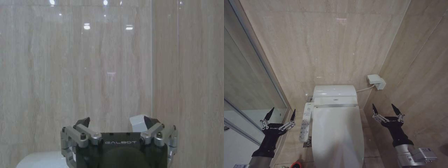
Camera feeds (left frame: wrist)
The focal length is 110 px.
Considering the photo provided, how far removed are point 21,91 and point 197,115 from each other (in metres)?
0.843

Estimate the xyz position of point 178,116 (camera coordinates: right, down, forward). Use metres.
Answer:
(0.254, 0.091, 0.444)

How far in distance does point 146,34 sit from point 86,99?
1.529ft

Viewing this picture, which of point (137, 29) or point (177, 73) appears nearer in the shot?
point (177, 73)

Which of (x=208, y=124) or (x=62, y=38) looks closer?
(x=208, y=124)

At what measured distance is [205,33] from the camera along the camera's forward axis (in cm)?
32.4

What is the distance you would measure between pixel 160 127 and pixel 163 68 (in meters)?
0.451

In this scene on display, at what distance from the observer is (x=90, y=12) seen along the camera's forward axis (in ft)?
2.158

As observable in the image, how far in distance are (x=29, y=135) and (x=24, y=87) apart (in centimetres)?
21.2

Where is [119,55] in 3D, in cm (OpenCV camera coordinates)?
(3.5, -13.8, 67.3)

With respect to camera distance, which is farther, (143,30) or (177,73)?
(143,30)

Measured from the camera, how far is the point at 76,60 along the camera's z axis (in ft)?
2.157

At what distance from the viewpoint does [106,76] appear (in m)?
0.671

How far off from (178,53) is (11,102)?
87.8 centimetres

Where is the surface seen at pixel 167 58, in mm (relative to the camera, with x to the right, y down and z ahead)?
(248, -96, 520)

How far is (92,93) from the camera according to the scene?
2.193ft

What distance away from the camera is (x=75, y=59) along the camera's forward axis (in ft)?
2.155

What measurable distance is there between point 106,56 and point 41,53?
0.373 meters

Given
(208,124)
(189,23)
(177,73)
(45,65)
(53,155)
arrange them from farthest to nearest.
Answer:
(45,65) > (53,155) > (177,73) > (189,23) > (208,124)

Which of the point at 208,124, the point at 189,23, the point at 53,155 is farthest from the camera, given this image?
the point at 53,155

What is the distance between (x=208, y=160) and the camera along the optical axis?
31.5 cm

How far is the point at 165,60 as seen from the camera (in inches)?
21.30

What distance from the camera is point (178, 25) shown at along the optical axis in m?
0.440
